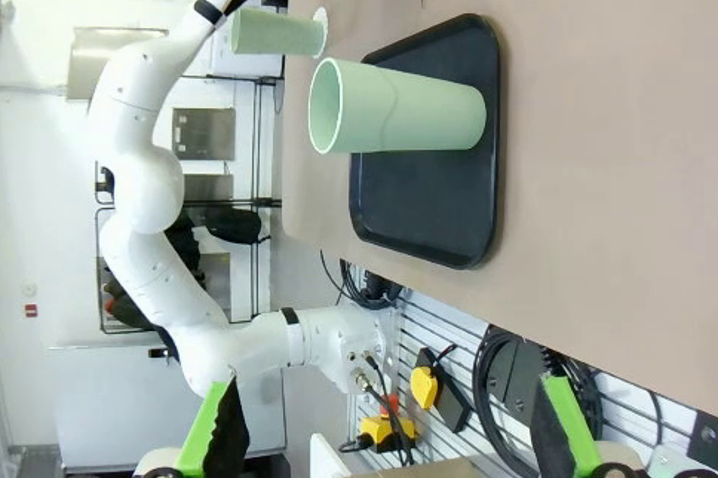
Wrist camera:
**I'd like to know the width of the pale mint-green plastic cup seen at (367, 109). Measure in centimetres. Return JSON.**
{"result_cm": 7.3}

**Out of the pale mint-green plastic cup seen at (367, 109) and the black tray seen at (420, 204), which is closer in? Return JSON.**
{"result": "pale mint-green plastic cup"}

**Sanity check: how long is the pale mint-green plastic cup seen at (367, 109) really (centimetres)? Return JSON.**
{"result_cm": 17.1}

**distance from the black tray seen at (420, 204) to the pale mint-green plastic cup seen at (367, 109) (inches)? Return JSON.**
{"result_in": 8.3}

